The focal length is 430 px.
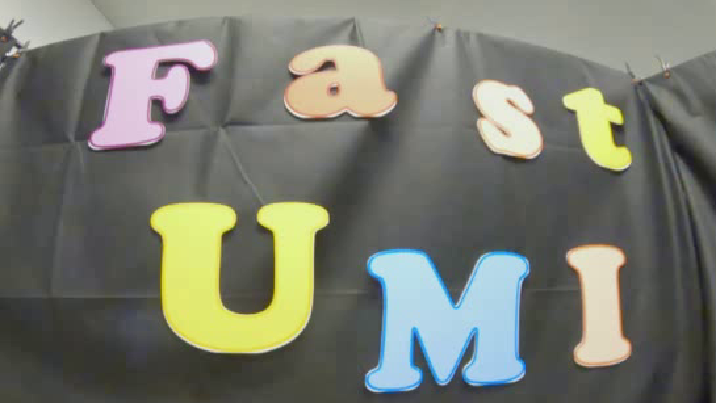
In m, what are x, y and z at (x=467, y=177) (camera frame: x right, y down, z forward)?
(0.208, -0.059, 0.790)

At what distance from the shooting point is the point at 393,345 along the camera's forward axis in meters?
0.662

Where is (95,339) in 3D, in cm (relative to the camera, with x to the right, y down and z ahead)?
(-44.2, 24.7, 57.0)

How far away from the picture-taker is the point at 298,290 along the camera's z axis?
66.2 centimetres

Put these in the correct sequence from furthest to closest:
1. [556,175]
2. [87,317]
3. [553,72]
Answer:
1. [553,72]
2. [556,175]
3. [87,317]

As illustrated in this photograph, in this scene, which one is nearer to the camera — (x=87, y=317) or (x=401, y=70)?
(x=87, y=317)

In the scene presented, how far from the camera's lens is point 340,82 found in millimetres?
824

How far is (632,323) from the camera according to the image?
0.744 m

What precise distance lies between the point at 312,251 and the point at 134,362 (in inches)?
14.63

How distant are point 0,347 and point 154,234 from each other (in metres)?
0.397

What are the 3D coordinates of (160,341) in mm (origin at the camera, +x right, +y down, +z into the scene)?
(-321, 253, 593)

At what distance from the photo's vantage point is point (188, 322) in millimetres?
612

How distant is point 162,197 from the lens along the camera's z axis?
0.684 m

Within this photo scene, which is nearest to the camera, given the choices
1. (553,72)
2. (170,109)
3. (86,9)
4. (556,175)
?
(170,109)

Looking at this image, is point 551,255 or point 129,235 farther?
point 551,255

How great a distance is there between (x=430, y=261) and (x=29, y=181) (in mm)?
785

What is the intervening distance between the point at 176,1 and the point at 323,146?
6.896ft

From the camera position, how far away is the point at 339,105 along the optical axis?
80.5 centimetres

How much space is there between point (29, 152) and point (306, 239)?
607mm

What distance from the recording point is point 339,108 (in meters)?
0.803

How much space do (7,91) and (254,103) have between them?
0.599 m

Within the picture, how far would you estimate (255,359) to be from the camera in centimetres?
61.4

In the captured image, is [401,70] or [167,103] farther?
[401,70]
